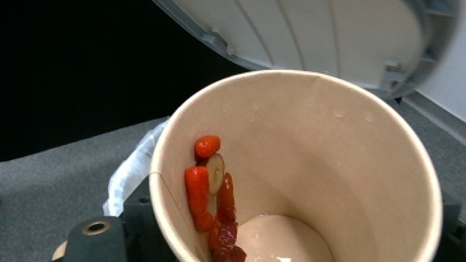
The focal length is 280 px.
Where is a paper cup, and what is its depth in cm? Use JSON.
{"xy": [316, 191], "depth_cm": 14.7}
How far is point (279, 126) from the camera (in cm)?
12.5
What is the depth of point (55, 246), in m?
1.114
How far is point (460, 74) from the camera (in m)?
1.369
